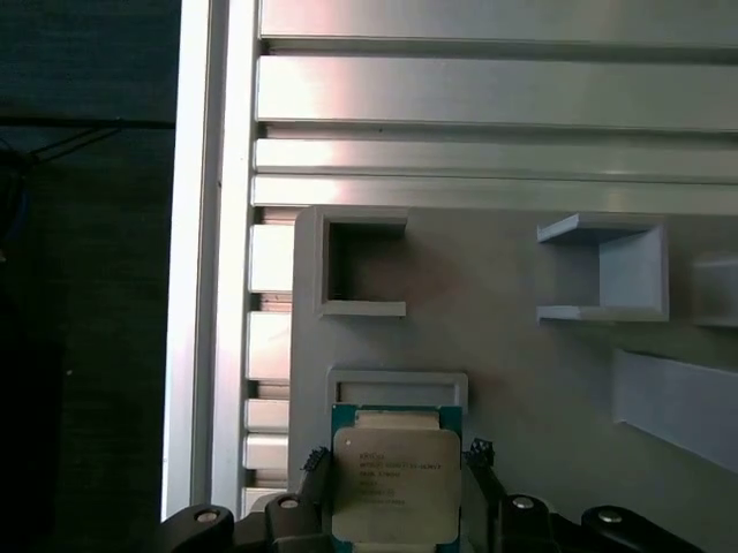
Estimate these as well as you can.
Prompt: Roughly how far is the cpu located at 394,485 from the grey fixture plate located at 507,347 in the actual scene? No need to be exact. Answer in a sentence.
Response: That's roughly 8 cm.

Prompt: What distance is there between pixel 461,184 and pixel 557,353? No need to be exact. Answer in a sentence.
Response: It comes to 9 cm.

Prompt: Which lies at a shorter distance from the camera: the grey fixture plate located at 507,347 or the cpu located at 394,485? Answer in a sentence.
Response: I'd say the cpu.

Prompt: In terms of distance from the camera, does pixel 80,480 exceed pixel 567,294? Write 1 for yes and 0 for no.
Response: 1

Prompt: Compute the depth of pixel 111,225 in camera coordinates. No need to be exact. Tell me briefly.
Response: Roughly 106 cm.

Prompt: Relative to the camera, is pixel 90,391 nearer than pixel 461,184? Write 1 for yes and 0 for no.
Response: 0

